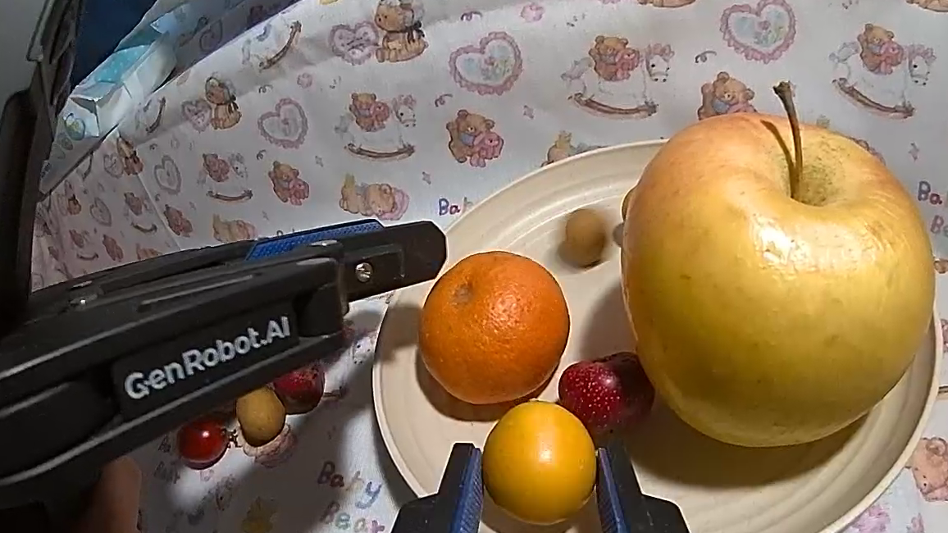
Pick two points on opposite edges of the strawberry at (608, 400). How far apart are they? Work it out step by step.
Physical size ≈ 2.2 cm
Opposite edges: (587, 360), (623, 428)
Apparent size = √((623 − 587)² + (428 − 360)²) = 77 px
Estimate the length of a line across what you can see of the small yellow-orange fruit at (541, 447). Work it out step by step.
Physical size ≈ 3.1 cm
Opposite edges: (528, 524), (550, 402)
Apparent size = √((550 − 528)² + (524 − 402)²) = 124 px
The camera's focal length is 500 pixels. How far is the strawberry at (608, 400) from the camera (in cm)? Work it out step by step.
Depth = focal length × physical size / apparent size = 500 × 2.2 / 77 = 14.3 cm
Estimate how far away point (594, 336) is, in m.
0.184
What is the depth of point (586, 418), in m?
0.141
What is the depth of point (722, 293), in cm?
9.7
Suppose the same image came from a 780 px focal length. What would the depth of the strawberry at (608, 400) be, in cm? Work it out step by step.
Depth = focal length × physical size / apparent size = 780 × 2.2 / 77 = 22.3 cm
